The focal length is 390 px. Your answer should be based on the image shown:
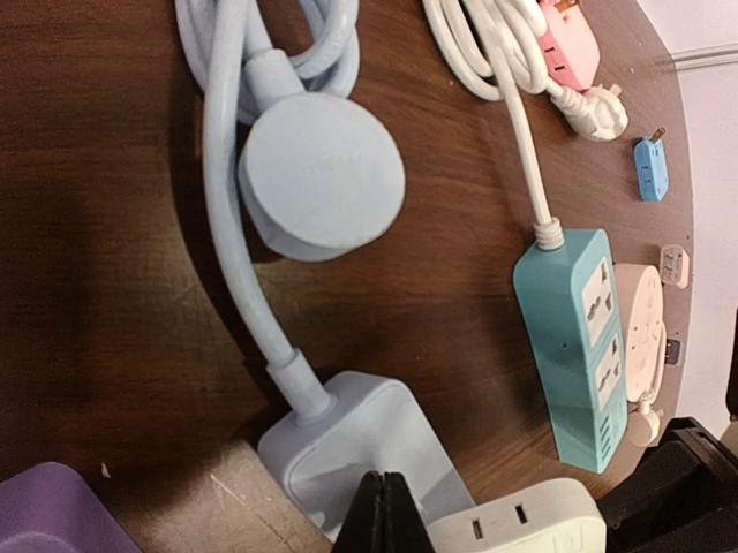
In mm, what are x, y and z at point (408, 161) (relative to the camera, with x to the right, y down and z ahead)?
(10, -45, 132)

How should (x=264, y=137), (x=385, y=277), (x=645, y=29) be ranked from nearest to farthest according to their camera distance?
1. (x=264, y=137)
2. (x=385, y=277)
3. (x=645, y=29)

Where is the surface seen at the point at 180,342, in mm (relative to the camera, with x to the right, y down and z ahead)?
(-53, 15, 93)

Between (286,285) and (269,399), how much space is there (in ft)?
0.11

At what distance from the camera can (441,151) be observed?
0.463ft

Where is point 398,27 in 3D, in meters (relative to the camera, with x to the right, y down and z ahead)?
(0.007, -0.100, 0.125)

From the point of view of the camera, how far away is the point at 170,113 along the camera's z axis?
85 mm

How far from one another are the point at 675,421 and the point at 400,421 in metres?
0.14

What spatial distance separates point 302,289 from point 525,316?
4.49 inches

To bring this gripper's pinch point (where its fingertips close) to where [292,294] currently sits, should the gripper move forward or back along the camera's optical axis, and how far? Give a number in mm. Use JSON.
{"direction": "forward", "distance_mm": 18}

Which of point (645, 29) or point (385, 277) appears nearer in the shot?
point (385, 277)

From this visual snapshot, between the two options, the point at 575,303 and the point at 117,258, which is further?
the point at 575,303

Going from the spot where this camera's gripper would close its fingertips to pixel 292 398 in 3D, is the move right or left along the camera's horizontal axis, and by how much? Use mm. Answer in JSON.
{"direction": "left", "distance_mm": 23}

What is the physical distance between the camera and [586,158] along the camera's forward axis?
0.22 meters

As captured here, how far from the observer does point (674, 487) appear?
0.10m

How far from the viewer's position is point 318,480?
8.8 cm

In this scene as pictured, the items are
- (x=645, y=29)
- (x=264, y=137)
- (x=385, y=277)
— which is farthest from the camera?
(x=645, y=29)

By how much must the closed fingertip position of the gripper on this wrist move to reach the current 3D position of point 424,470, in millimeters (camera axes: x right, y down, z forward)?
(13, 2, 14)

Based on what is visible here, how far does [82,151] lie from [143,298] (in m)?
0.04

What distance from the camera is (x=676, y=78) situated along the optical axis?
0.46 meters

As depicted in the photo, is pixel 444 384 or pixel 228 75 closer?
pixel 228 75

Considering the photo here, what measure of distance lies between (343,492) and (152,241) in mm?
81

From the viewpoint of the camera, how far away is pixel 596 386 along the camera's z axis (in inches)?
6.96

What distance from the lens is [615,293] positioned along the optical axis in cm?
18.2

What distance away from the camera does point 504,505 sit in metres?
0.09

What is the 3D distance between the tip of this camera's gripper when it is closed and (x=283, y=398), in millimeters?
40

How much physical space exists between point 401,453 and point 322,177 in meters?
0.08
